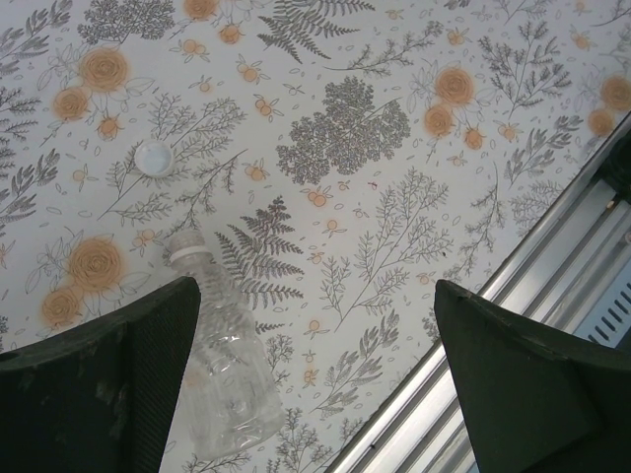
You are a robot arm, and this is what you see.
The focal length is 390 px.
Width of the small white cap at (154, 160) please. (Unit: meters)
Probably around 0.033 meters.
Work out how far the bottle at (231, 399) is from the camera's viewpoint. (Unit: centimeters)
Looks like 31.5 centimeters.
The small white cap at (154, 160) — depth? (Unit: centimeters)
Close to 33.3 centimeters.
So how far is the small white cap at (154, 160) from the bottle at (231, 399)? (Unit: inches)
That's roughly 8.4 inches.
